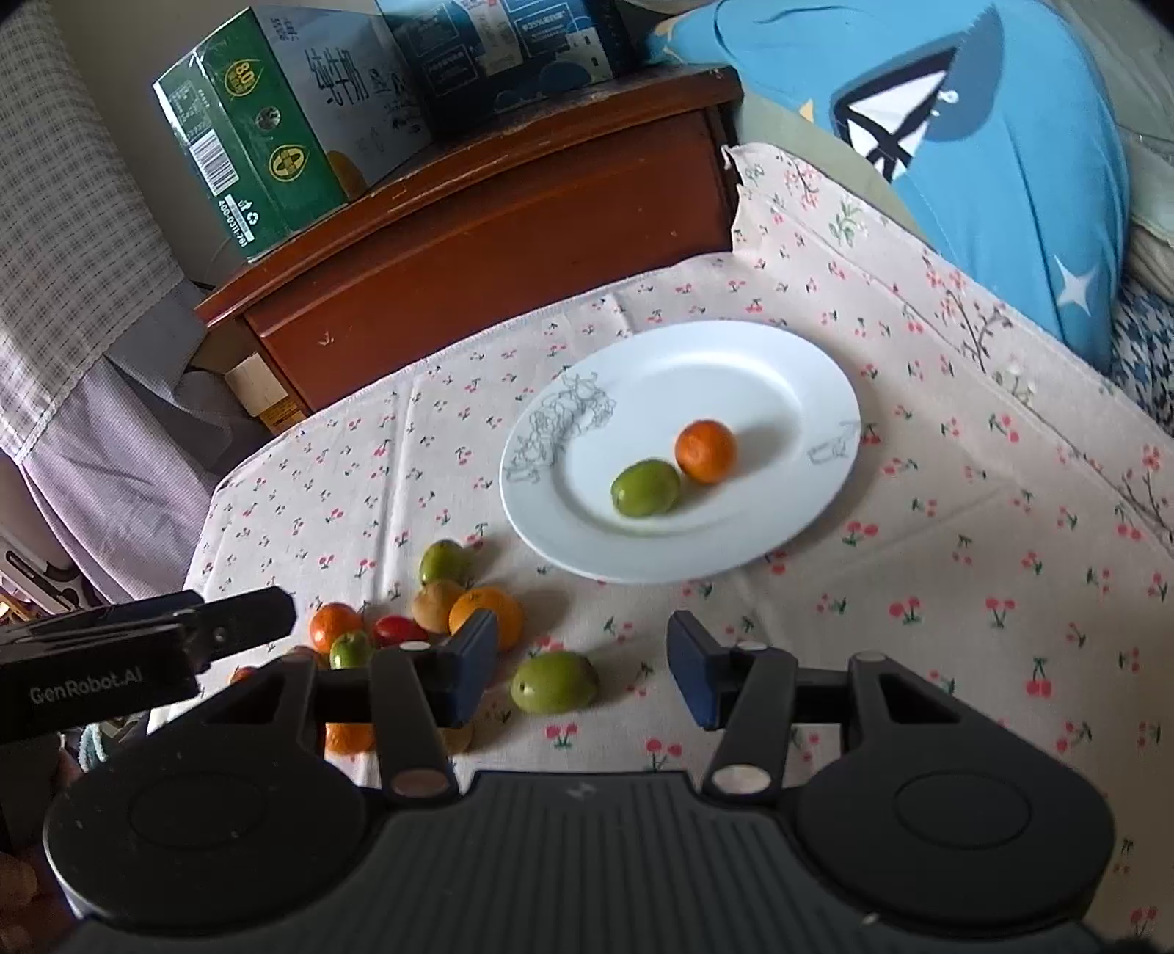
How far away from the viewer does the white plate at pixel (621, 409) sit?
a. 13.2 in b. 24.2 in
a

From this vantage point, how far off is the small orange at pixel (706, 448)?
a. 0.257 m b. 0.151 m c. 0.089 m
a

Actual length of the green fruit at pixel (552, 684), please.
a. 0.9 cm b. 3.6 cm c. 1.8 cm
b

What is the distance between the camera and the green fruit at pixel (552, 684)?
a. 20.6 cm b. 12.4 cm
a

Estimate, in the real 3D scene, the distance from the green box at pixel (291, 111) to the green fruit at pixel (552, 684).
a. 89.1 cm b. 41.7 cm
b

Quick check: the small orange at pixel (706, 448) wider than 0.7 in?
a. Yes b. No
a

